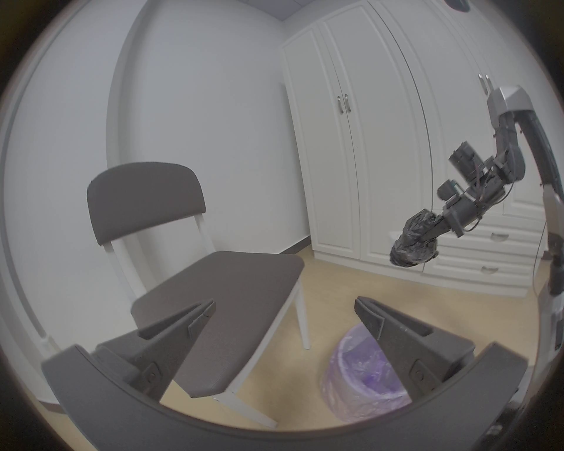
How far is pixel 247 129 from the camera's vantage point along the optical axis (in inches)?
37.31

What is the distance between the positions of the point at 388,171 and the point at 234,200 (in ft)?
2.98

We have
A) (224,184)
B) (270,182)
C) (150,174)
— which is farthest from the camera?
(270,182)

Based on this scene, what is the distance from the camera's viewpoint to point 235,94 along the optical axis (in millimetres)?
837

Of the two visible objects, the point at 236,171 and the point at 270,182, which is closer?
the point at 236,171

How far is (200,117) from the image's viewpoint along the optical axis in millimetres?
722

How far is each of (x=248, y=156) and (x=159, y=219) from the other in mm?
773

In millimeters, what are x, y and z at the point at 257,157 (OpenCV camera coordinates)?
(-175, -492, 1029)

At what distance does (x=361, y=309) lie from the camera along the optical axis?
0.08 metres

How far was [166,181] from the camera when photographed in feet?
1.35

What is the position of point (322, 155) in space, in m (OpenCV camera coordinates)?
(0.261, -0.447, 0.890)

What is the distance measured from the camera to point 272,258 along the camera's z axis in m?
0.43

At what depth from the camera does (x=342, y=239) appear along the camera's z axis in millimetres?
986

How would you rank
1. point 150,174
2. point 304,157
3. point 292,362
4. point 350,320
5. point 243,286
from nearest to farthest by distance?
point 243,286 → point 150,174 → point 292,362 → point 350,320 → point 304,157

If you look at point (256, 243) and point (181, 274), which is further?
point (256, 243)

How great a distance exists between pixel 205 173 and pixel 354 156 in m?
0.86

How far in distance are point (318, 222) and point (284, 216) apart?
0.31 metres

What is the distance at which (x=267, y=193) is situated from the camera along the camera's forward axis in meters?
1.13

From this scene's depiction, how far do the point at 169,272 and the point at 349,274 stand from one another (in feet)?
3.61

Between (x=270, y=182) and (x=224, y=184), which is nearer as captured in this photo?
(x=224, y=184)

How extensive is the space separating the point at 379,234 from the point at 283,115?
1.21 metres

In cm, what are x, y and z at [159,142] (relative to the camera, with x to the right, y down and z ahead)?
(-64.0, -44.2, 60.0)

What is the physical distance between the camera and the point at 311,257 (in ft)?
4.23
